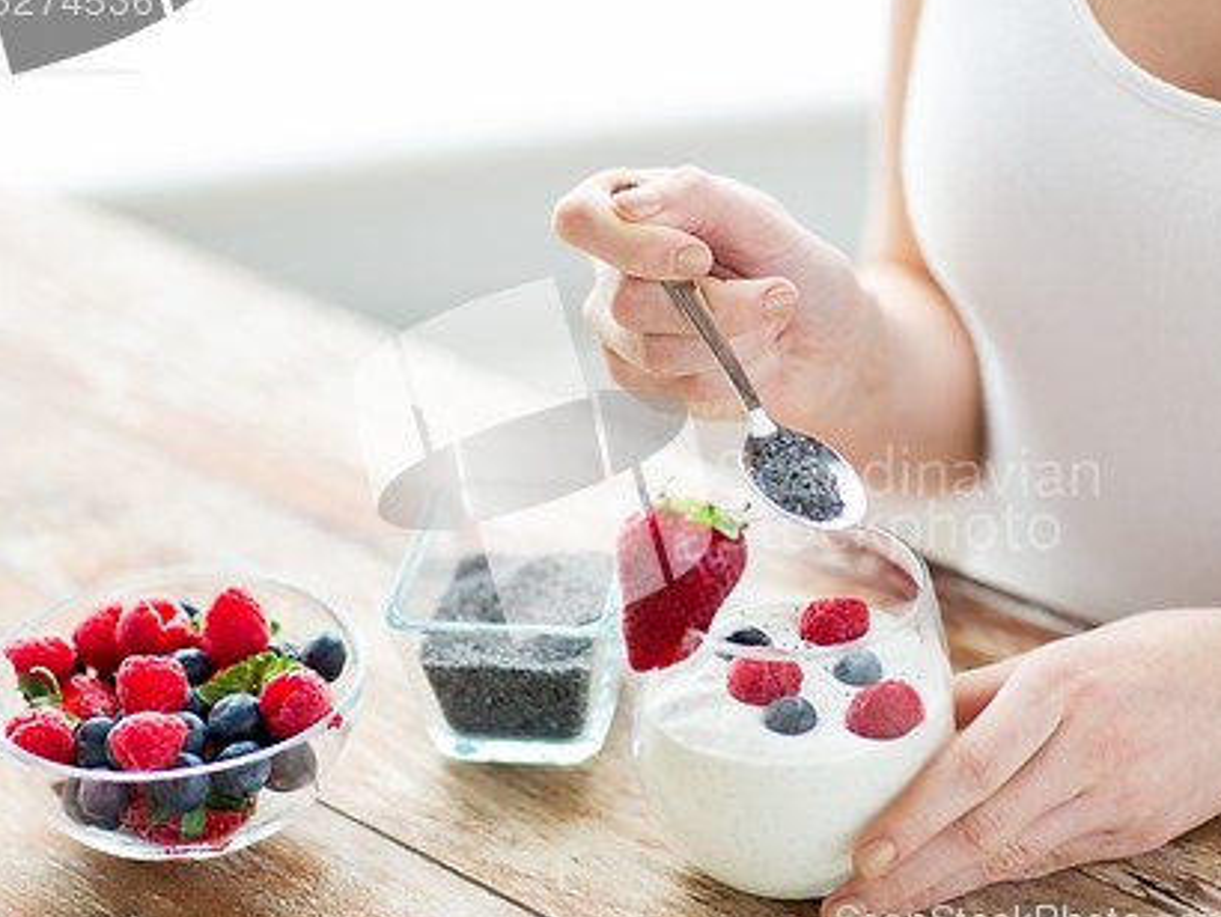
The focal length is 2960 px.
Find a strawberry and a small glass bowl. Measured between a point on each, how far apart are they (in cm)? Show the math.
Strawberry: pixel (674, 576), depth ≈ 84.4 cm
Small glass bowl: pixel (510, 647), depth ≈ 89.7 cm
Difference in the image plane ≈ 5.6 cm
Depth difference = 89.7 - 84.4 = 5.3 cm
Straight-line distance = sqrt(difference in the image plane^2 + depth difference^2) = sqrt(5.6^2 + 5.3^2) = 7.7 cm
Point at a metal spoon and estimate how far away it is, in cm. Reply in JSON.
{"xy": [775, 445], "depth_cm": 87.7}
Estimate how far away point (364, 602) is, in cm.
99.9
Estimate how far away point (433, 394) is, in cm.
101.3
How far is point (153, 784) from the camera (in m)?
0.84
